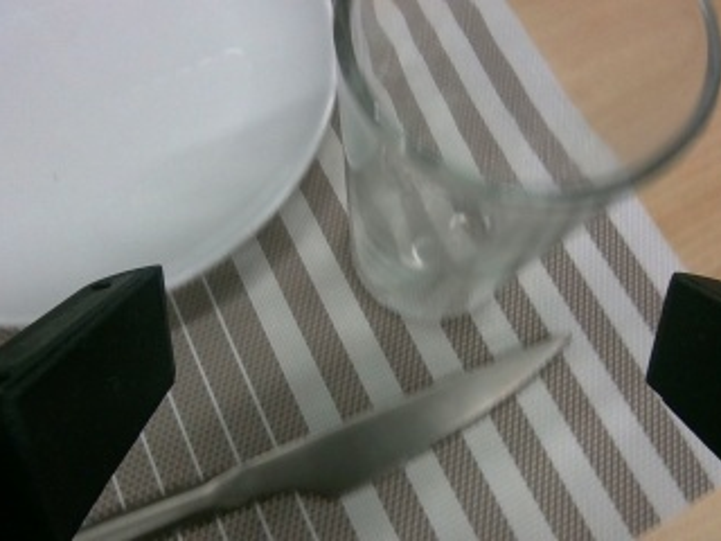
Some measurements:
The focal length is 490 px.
Q: Would the spot at pixel <564, 490> be more than 0.3 m from the camera in this shot? True or false?
A: false
Q: Of the spot at pixel <674, 251> and the spot at pixel <424, 282>, which has the smaller depth?
A: the spot at pixel <424, 282>
Q: If you stretched a string from the spot at pixel <244, 440> straight to the spot at pixel <674, 251>, how long would it be?
A: 0.173 m
Q: How far is the spot at pixel <152, 258> away from the spot at pixel <424, 282>?
A: 0.098 m
Q: Guess how far the spot at pixel <244, 440> is from the lens.
A: 0.164 m
Q: What's the spatial distance between the spot at pixel <280, 161> and the spot at pixel <156, 183>?
A: 0.050 m
Q: Tell me the distance between the camera and the spot at pixel <156, 183>.
A: 0.186 m
Q: Where along the depth axis is the spot at pixel <152, 258>, counting from the camera?
A: 0.168 m
